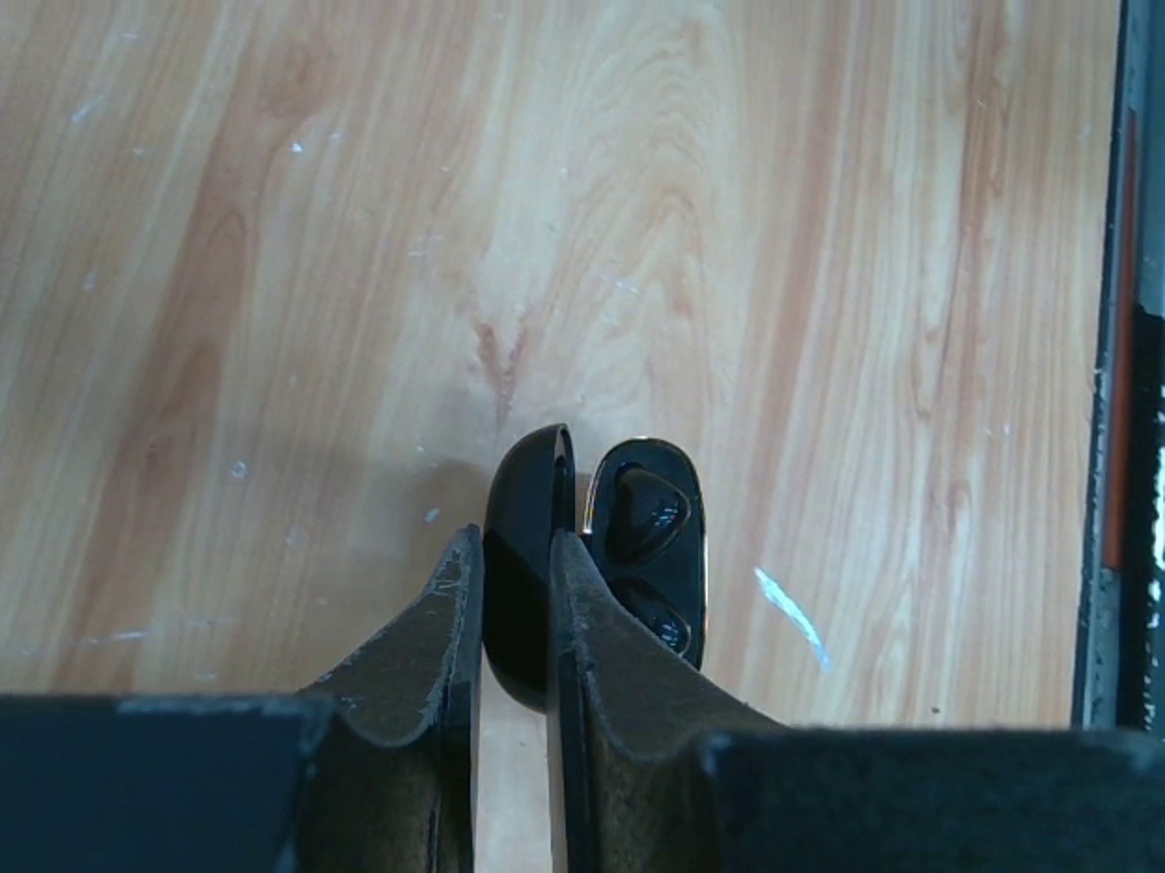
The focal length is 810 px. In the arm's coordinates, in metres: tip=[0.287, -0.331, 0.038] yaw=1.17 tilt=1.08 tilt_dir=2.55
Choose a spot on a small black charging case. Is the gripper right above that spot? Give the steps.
Small black charging case: pixel (529, 489)
Going straight down, the gripper lands at: (520, 549)
Offset right in the image ≈ -0.001 m
Offset up in the image ≈ 0.010 m
Image right, in the arm's axes = (cos(yaw), sin(yaw)) = (cos(1.17), sin(1.17)) = (0.390, 0.921)
Image up, in the arm's axes = (-sin(yaw), cos(yaw)) = (-0.921, 0.390)
Move = offset right * image right + offset up * image up = -0.001 * (0.390, 0.921) + 0.010 * (-0.921, 0.390) = (-0.010, 0.003) m
Target = tip + move = (0.287, -0.331) + (-0.010, 0.003) = (0.277, -0.328) m
Length of the move = sqrt((-0.010)^2 + 0.003^2) = 0.010 m
Lined up (within 0.02 m)? 0.010 < 0.02, so yes
